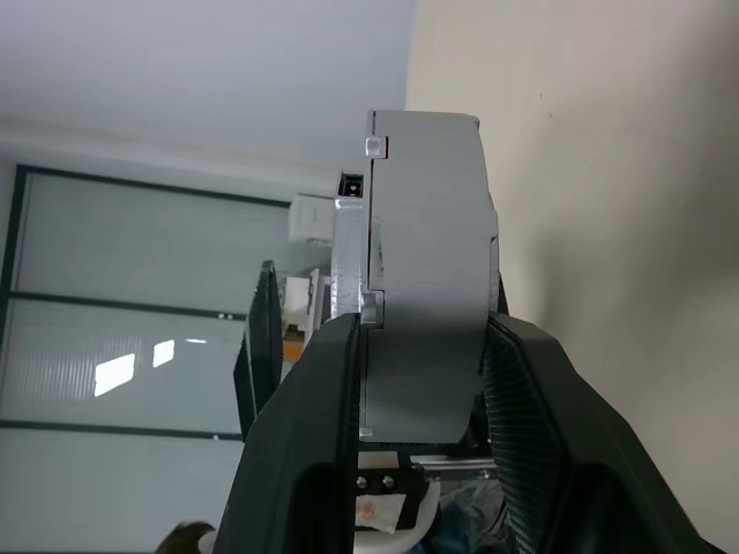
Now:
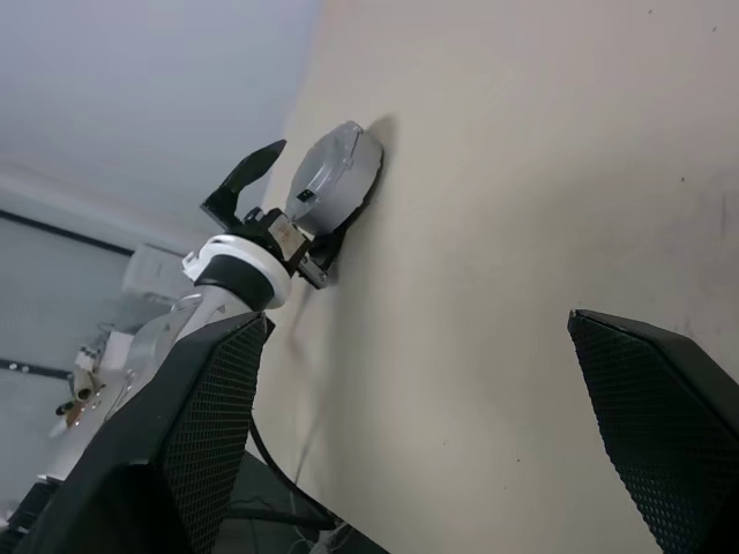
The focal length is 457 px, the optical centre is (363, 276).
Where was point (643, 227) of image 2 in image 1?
out of view
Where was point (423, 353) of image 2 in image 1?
[598, 202]
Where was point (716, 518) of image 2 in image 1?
on the gripper
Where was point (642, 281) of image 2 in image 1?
out of view
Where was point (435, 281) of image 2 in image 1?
[603, 116]
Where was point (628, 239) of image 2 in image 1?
out of view
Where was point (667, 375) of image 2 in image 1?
on the gripper
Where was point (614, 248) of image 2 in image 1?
out of view
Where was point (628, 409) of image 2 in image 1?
on the gripper
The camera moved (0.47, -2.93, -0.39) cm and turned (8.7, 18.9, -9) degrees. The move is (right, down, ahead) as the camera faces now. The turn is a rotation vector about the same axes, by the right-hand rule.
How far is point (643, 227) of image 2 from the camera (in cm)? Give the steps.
Match in image 1: out of view, so can't triangulate
Depth by eye ≈ 15.3 cm
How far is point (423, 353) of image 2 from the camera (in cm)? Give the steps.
Match in image 1: (598, 202)
Lens distortion: small
Without the rotation = (598, 202) rotated by (-8.7, -18.9, 9) degrees = (431, 299)
Disparity in y = 299 - 353 = -54 px
Pixels from centre = 299 - 276 = 23 px
Depth = (focal length · move down - pixels from centre · move ahead) / disparity = (457 · (-2.93) - 23 · (-0.39)) / (-54) = (-1339.01 - (-8.97)) / (-54) = -1330.04 / (-54) = 24.6 cm
